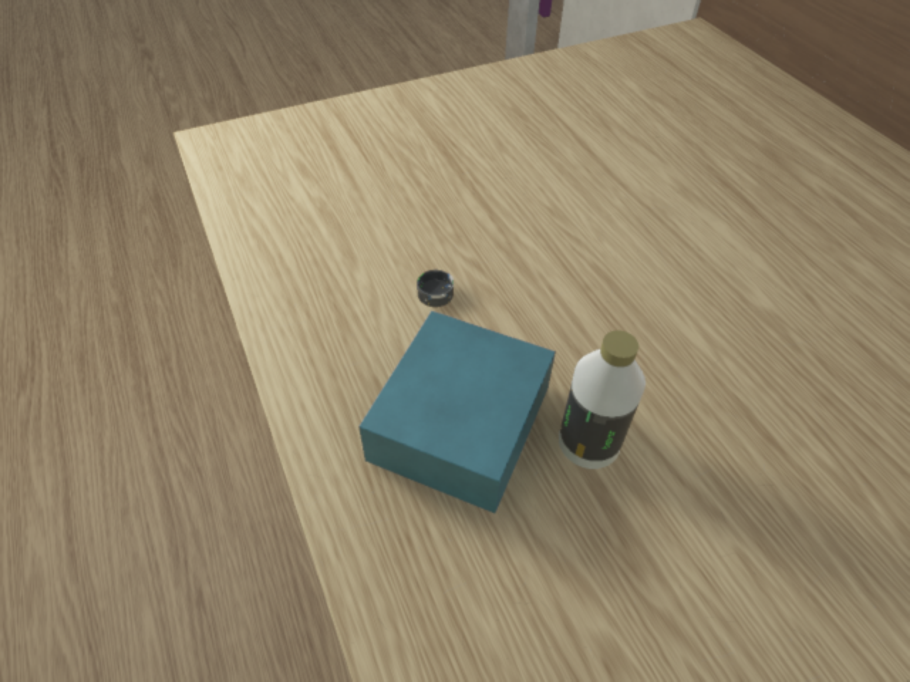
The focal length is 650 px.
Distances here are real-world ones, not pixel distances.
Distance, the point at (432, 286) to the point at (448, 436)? 25.9 cm.
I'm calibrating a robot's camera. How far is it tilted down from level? 50°.
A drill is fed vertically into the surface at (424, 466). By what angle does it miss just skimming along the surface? 0°.
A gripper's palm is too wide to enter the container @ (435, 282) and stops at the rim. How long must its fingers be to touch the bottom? 1.5 cm.
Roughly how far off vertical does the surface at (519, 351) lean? 90°.
